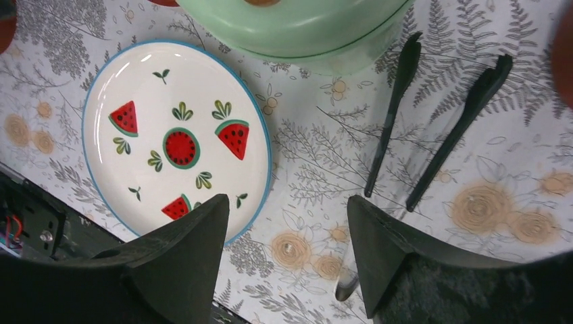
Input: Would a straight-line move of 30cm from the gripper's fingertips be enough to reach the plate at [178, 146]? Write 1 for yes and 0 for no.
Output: 1
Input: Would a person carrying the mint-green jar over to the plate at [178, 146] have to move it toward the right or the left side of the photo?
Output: Left.
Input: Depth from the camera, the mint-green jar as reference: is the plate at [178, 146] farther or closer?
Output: Farther.
